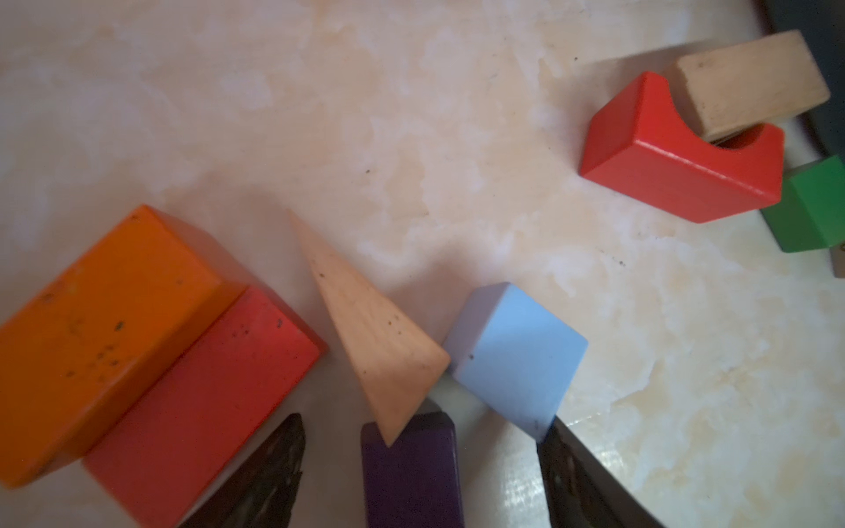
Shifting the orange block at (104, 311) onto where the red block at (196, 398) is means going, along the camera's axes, 16 millimeters right, 24 millimeters down and 9 millimeters forward.
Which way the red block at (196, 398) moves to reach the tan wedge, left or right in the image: right.
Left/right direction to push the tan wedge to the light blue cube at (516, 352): right.
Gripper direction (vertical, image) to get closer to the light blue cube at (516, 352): up.
